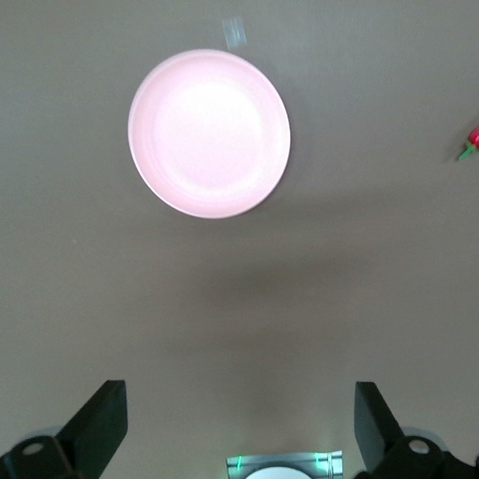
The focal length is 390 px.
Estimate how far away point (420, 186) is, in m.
0.506
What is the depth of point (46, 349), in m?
0.594
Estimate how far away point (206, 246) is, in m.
0.537
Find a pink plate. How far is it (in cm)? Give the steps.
Pixel: (209, 127)
Endpoints: (182, 53), (236, 214)
Size in pixels = sqrt((236 - 182)^2 + (214 - 53)^2) = 170 px
Real size: about 19.9 cm
Distance from the camera = focal length * real size / size in pixels = 390 * 19.9 / 170 = 45.7 cm
